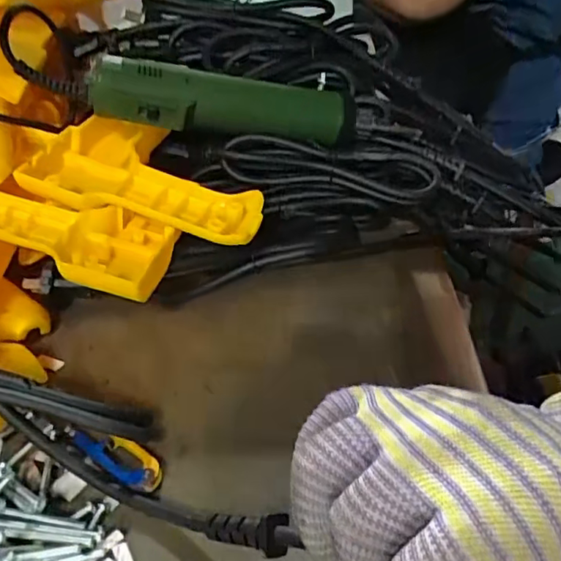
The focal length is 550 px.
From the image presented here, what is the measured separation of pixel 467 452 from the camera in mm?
152

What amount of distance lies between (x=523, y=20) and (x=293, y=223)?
0.689 m

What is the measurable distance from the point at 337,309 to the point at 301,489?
0.201 m

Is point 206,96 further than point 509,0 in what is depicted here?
No

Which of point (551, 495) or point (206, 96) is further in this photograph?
point (206, 96)

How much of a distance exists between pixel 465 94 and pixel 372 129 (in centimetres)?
53.9

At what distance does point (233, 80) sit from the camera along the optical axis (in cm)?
37.6

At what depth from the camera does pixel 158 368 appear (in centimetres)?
33.4

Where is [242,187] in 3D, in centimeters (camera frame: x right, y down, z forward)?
(-2.9, -6.9, 41.2)

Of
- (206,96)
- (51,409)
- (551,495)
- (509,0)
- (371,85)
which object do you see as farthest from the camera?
(509,0)

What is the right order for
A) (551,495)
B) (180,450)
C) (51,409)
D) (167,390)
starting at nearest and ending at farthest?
(551,495) < (51,409) < (180,450) < (167,390)

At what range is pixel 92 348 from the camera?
0.350 metres

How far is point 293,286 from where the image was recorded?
0.378 m

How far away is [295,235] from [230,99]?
0.358 feet

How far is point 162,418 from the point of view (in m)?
0.312

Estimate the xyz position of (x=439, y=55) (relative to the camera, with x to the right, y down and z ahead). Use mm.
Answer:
(229, -325, 800)

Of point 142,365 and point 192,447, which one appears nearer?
point 192,447

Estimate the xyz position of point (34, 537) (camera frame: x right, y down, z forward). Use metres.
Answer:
(-0.111, 0.116, 0.250)

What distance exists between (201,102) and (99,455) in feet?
0.749

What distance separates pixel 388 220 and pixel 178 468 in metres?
0.237

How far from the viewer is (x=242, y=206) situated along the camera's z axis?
350 mm

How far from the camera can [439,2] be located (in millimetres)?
1024

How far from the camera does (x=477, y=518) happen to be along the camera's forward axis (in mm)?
137
